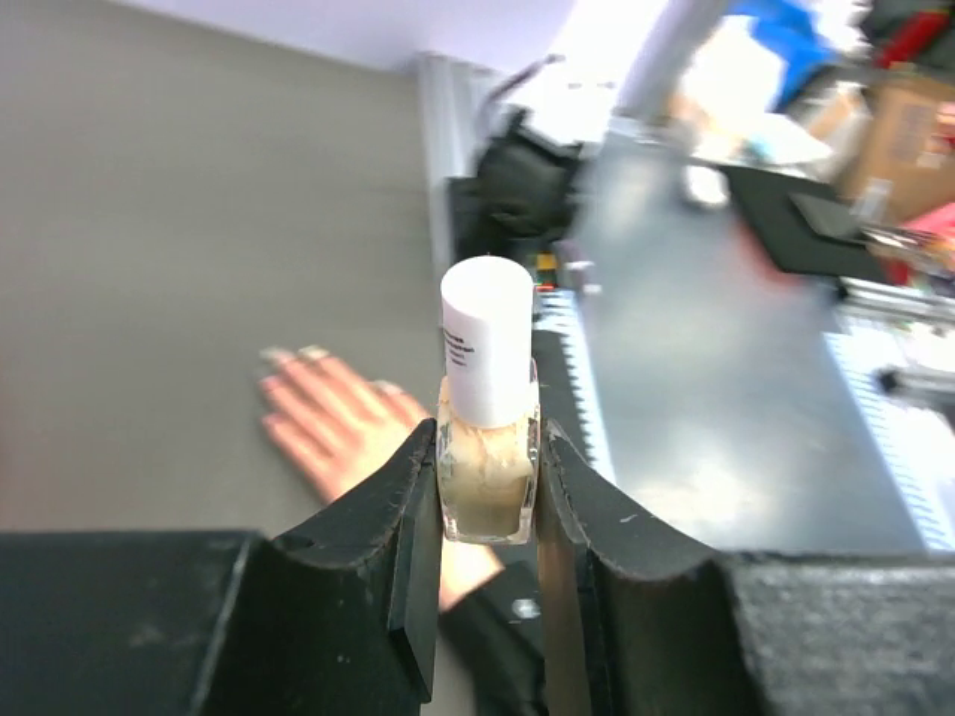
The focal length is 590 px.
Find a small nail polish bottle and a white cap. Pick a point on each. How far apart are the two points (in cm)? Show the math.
Small nail polish bottle: at (488, 403), depth ≈ 10.7 cm
White cap: at (485, 290), depth ≈ 9.5 cm
Difference across the image ≈ 1.9 cm
Depth difference = 10.7 - 9.5 = 1.2 cm
Straight-line distance = √(difference across the image² + depth difference²) = √(1.9² + 1.2²) = 2.2 cm
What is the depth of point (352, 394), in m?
0.401
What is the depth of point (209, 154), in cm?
49.7
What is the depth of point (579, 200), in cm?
42.6
